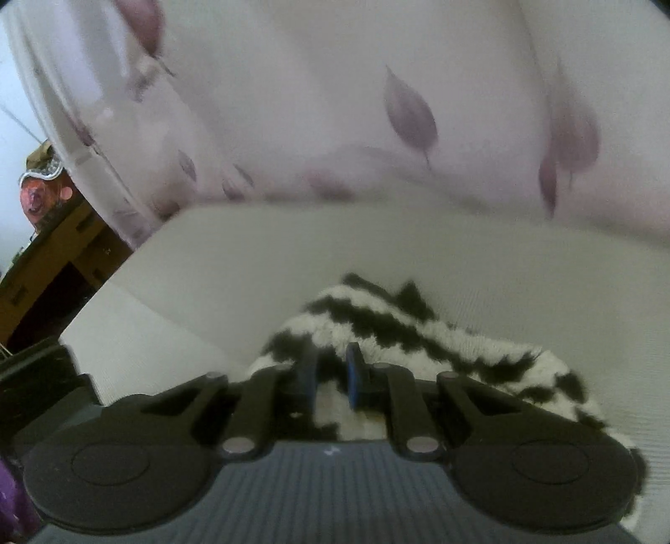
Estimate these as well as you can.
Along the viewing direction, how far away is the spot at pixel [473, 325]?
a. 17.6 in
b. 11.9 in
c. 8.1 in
c
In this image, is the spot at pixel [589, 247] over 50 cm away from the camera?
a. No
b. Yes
a
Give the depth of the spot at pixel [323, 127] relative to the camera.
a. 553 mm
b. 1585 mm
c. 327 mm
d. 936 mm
c
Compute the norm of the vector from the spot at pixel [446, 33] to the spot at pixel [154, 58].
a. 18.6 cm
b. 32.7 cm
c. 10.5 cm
b
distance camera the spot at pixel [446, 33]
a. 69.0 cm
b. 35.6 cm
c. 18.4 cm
c
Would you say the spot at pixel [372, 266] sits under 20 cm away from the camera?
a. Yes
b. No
b
